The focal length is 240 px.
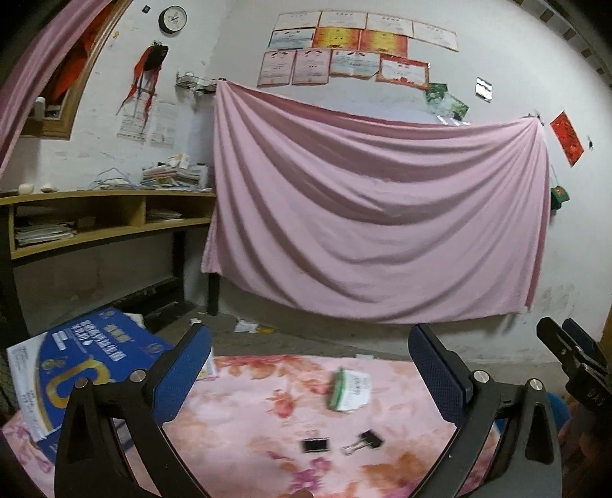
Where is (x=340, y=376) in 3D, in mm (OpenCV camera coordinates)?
(44, 159, 287)

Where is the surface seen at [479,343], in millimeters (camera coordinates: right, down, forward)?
(1015, 501, 1044)

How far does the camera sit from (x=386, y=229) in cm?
102.6

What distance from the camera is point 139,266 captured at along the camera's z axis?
105.1 centimetres

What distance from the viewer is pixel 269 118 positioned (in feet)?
3.330

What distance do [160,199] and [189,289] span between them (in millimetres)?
682

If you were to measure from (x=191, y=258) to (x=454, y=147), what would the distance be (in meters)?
1.589

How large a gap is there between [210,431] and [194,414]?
2.9 cm

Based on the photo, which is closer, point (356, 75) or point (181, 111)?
point (356, 75)

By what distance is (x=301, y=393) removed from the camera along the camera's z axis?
10.75 inches

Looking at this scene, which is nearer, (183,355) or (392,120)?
(183,355)

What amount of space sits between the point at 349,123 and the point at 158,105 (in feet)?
3.316

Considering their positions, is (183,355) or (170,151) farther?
(170,151)

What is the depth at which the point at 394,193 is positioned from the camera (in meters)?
0.982

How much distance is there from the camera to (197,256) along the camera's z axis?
1.326m

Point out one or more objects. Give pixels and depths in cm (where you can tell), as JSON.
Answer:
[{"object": "glossy blue cardboard box", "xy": [77, 367]}, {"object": "paper packet", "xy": [349, 389], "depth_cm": 26.9}]

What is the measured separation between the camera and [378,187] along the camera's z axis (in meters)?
0.997

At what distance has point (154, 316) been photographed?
1.128m
